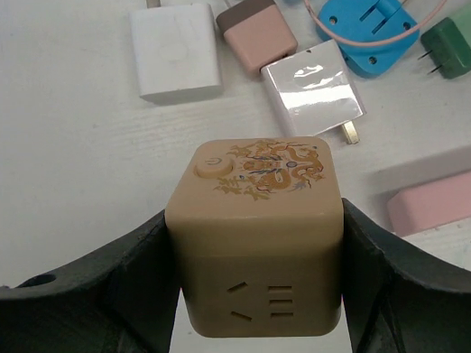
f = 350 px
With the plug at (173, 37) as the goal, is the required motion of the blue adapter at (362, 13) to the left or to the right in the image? Left
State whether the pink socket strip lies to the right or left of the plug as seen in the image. Right
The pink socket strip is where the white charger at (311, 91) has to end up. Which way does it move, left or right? Right
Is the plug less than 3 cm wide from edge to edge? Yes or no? No
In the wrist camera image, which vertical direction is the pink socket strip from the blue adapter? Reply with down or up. Down
